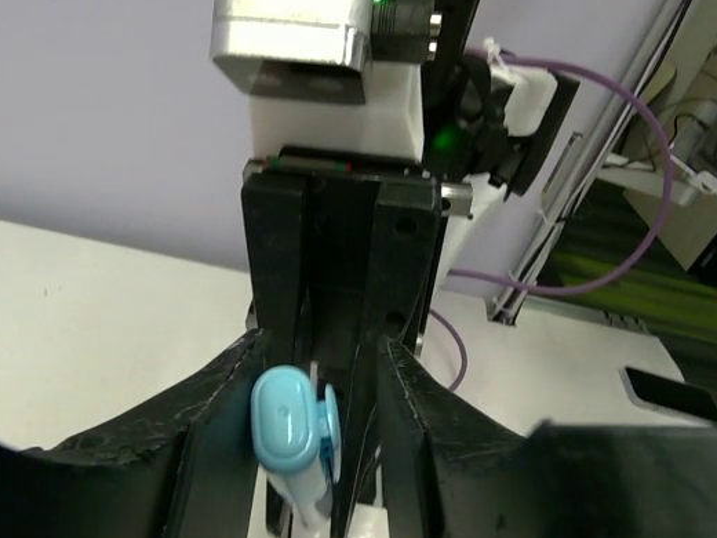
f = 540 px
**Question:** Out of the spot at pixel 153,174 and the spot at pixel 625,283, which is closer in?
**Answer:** the spot at pixel 153,174

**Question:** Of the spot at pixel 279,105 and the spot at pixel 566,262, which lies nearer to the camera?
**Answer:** the spot at pixel 279,105

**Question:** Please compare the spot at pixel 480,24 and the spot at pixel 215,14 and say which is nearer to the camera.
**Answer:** the spot at pixel 215,14

